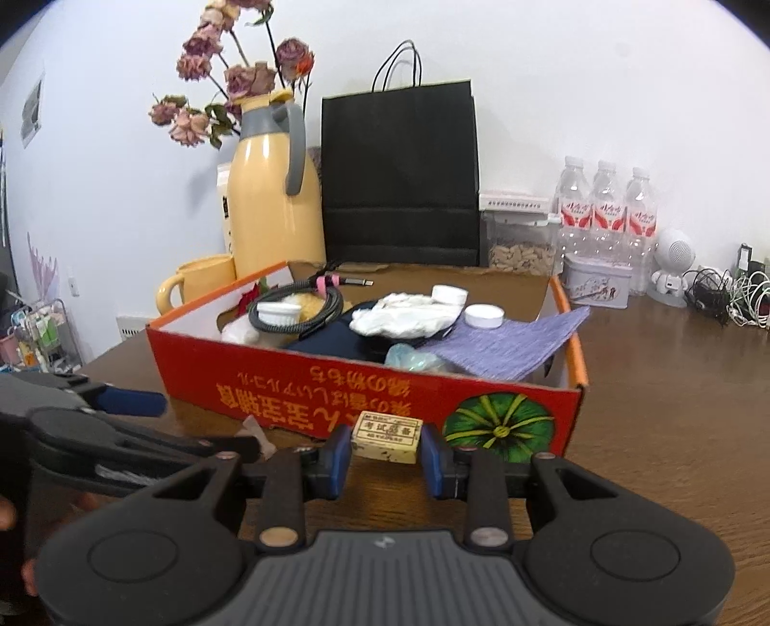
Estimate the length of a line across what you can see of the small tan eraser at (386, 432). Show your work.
Actual size ≈ 2.1 cm
Opposite edges: (382, 461), (389, 414)
Size in the image = √((389 − 382)² + (461 − 414)²) = 48 px
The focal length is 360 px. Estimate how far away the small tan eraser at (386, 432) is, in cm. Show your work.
Distance = focal length × actual size ÷ size in the image = 360 × 2.1 ÷ 48 = 15.8 cm
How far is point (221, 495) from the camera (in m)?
0.068
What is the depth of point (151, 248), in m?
0.872
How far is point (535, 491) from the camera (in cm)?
8.0
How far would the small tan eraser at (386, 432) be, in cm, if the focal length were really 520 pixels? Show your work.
Distance = focal length × actual size ÷ size in the image = 520 × 2.1 ÷ 48 = 22.8 cm
